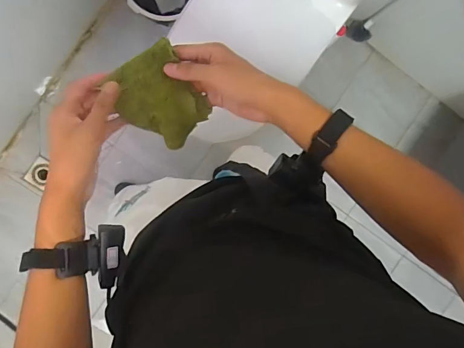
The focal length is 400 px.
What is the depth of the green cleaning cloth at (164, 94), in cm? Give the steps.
Edges: (126, 61), (183, 146)
Actual span ~ 12.0 cm
Apparent span = sqrt((183 - 126)**2 + (146 - 61)**2) = 102 px
Depth = focal length * actual span / apparent span = 400 * 12.0 / 102 = 47.1 cm
